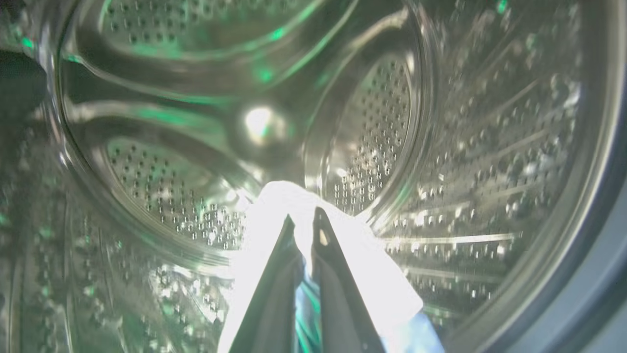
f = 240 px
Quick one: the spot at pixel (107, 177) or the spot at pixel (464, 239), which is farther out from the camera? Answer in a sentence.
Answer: That would be the spot at pixel (107, 177).
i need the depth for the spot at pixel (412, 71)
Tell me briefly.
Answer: 35.4 centimeters from the camera.
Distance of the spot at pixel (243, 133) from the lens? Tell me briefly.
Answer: Approximately 33.5 centimeters.
